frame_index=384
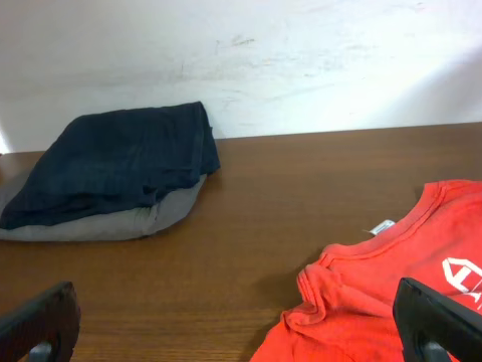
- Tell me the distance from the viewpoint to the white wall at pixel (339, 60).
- 55.2 cm.
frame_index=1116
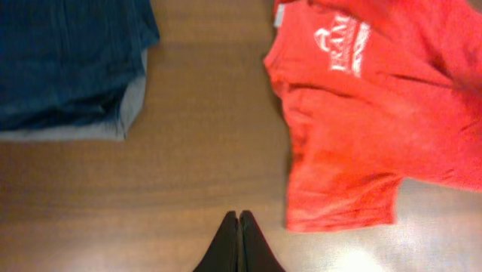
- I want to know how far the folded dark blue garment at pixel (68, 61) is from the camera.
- 33.7 cm.
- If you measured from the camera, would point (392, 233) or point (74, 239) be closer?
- Point (74, 239).
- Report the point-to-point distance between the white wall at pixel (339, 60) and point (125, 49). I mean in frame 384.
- 36.8 cm.
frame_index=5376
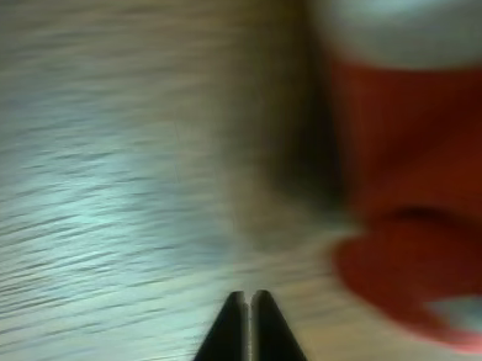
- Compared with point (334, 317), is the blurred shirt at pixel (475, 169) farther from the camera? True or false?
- False.
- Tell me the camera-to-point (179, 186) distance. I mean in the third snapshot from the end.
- 42.9 cm.
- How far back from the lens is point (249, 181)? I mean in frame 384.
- 48.3 cm.
